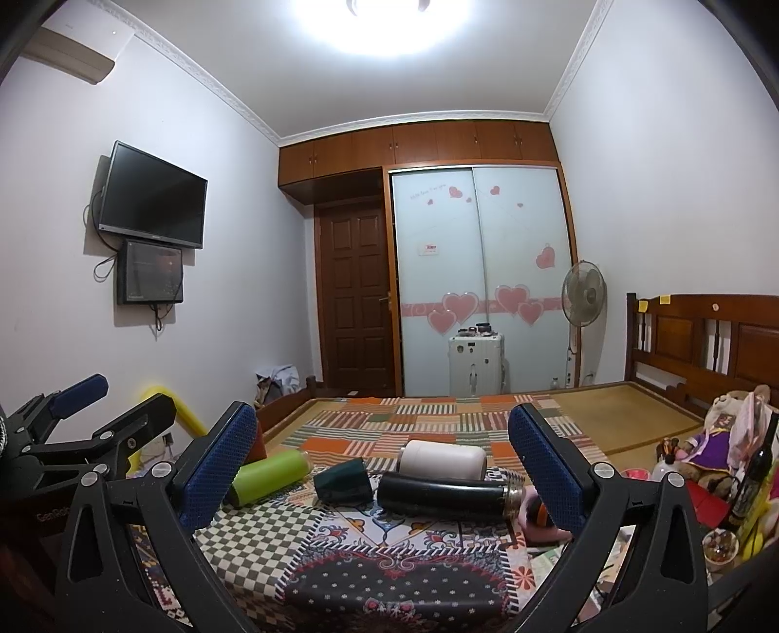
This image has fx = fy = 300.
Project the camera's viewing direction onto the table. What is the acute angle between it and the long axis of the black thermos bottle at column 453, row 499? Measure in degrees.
69°
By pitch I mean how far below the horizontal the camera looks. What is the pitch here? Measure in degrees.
1°
